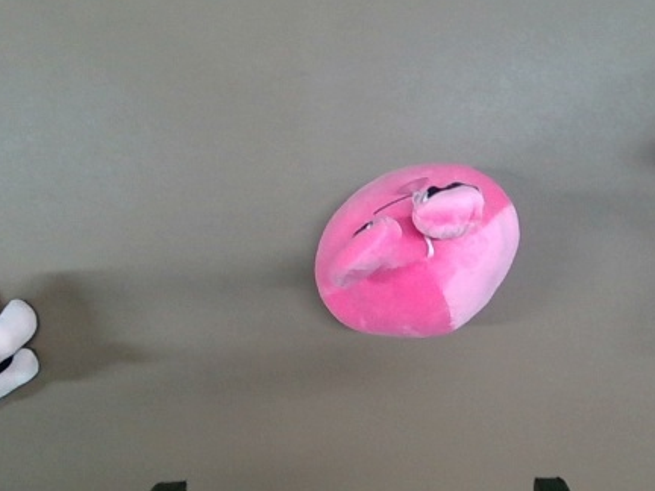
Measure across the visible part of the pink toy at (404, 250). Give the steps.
Actual span ≈ 17.4 cm
Edges: (317, 250), (516, 250)
Span in pixels = 516 − 317 = 199 px
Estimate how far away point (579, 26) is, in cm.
55.6
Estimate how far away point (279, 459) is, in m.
0.648
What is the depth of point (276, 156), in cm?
59.1
